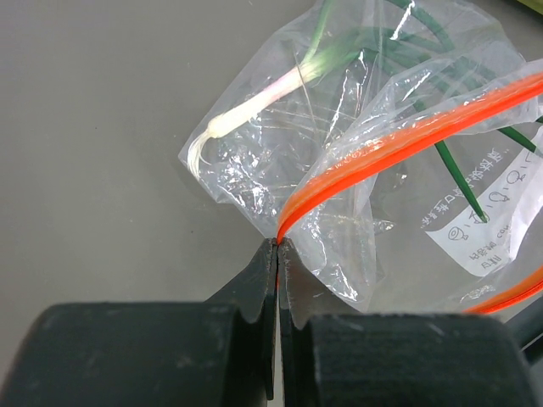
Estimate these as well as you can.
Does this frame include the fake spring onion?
yep
